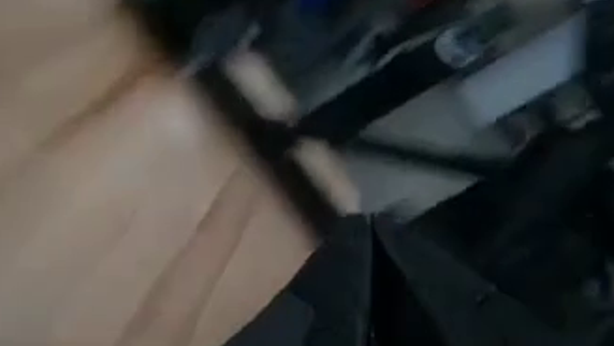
Between the surface at <266, 111> and the surface at <412, 242>, the one that lies farther from the camera is the surface at <266, 111>.
Measured from the camera, the surface at <375, 98> sits behind the surface at <414, 150> by 125.5 cm.
In terms of distance to the camera, between the surface at <126, 68> and the surface at <497, 184> the larger belongs to the surface at <126, 68>.
The camera sees the surface at <58, 255> at a depth of 41.5 cm.
Taking depth into account, the surface at <58, 255> and the surface at <266, 111> are 34.2 cm apart.
